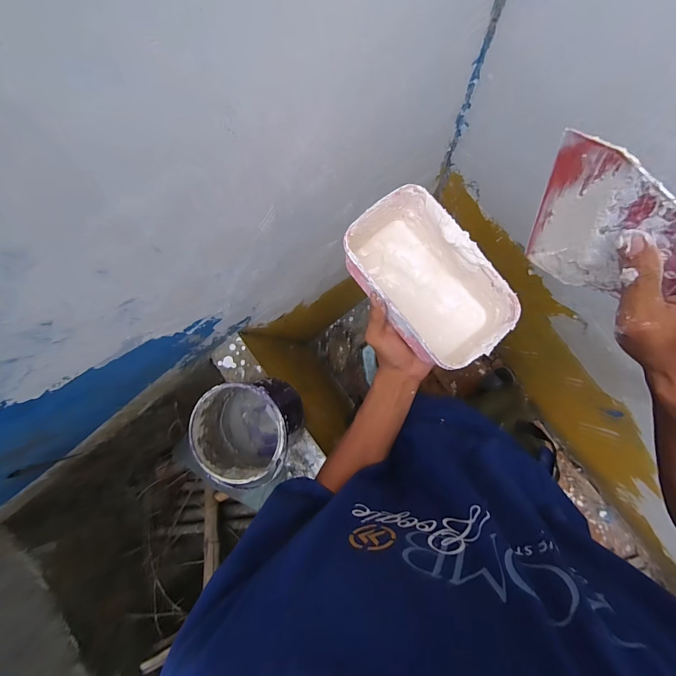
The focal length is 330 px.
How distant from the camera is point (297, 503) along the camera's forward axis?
1.245ft

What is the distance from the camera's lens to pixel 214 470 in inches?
24.93

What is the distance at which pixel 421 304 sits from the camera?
407 mm

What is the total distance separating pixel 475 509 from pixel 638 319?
19.8 centimetres

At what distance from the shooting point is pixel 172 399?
36.29 inches

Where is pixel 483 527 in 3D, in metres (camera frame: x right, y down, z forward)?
(0.122, 0.159, 0.280)

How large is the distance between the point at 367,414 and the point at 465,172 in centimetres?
59.9

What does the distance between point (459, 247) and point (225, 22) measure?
1.048 feet

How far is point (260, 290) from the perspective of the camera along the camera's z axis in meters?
0.70

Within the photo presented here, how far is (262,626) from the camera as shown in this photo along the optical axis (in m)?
0.21

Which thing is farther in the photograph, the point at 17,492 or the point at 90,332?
the point at 17,492

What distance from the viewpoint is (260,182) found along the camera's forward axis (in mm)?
421

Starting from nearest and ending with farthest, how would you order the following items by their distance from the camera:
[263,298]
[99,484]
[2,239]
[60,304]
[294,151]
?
[2,239] → [60,304] → [294,151] → [263,298] → [99,484]

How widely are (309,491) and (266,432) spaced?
1.327 ft

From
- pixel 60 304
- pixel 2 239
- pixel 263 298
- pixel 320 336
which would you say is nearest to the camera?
pixel 2 239

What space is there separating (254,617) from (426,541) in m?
0.14

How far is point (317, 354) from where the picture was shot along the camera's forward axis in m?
1.51

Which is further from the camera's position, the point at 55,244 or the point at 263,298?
the point at 263,298

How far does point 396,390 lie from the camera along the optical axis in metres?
0.41

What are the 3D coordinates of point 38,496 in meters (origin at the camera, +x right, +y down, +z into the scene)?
(-0.803, 0.426, 0.892)

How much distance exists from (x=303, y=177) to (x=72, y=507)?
3.970 feet

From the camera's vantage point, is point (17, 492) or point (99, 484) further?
point (99, 484)

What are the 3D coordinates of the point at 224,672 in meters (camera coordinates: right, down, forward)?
(-0.064, 0.189, 0.188)
